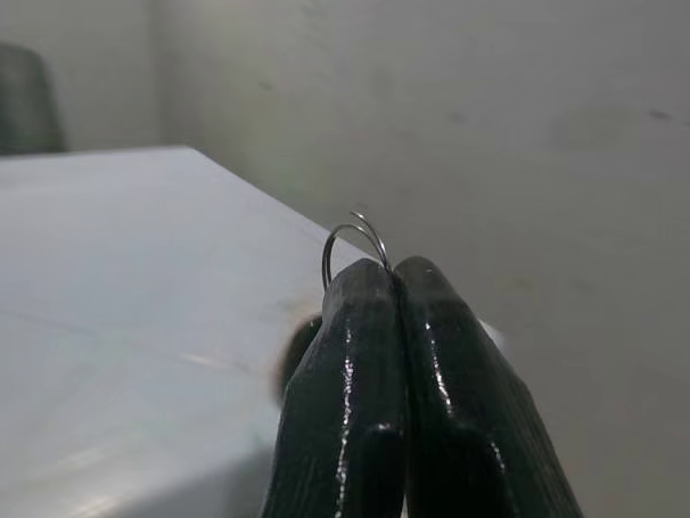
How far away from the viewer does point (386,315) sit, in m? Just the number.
0.072
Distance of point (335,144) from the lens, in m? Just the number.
0.923
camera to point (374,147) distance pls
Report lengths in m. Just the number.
0.840
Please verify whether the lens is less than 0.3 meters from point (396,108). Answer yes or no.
no
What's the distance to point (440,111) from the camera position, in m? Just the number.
0.761
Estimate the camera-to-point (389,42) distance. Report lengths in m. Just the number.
0.783
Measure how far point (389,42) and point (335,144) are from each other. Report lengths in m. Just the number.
0.219
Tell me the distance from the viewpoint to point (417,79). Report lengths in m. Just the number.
0.770
